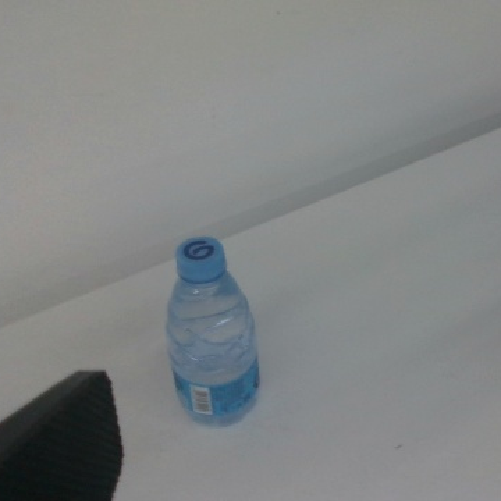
In this wrist-cam shot, is the bottle on the left or the right side of the fingers? left
Quick check: fingertips to the bottle, along the approach axis, how far in millimetres? ~291 millimeters
